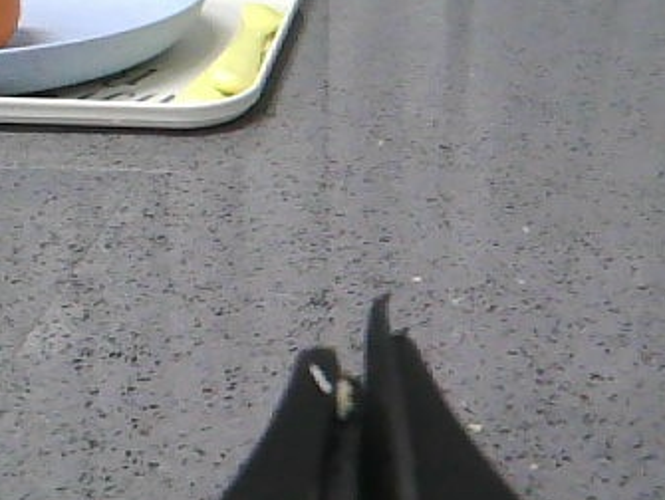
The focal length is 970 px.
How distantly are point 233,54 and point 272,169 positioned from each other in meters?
0.122

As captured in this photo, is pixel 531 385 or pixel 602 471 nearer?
pixel 602 471

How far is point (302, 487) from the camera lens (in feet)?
0.275

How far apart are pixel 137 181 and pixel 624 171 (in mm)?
197

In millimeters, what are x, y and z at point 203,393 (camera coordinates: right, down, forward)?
(-35, 39, 272)

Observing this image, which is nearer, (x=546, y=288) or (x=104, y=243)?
(x=546, y=288)

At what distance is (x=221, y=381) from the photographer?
27.6 centimetres

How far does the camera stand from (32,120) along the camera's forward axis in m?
0.437

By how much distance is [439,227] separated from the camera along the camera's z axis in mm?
355

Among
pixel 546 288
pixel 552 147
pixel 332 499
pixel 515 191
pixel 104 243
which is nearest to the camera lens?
pixel 332 499

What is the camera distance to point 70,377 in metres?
0.279

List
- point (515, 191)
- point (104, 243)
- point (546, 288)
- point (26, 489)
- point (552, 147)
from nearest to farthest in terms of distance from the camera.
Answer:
point (26, 489), point (546, 288), point (104, 243), point (515, 191), point (552, 147)

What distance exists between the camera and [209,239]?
1.145 feet

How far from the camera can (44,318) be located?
1.002 feet

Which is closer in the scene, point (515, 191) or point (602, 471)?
point (602, 471)

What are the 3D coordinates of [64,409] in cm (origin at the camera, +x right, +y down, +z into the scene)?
(-7.1, 4.2, 26.7)

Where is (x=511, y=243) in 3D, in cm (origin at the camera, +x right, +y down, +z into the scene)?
(6.3, -0.3, 34.4)

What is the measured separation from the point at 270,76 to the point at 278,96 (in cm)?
3.1

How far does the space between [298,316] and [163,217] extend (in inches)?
3.33

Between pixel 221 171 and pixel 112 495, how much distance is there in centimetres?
18.4

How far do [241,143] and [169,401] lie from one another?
179mm

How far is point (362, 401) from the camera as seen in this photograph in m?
0.099

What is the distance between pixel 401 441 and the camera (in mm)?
91
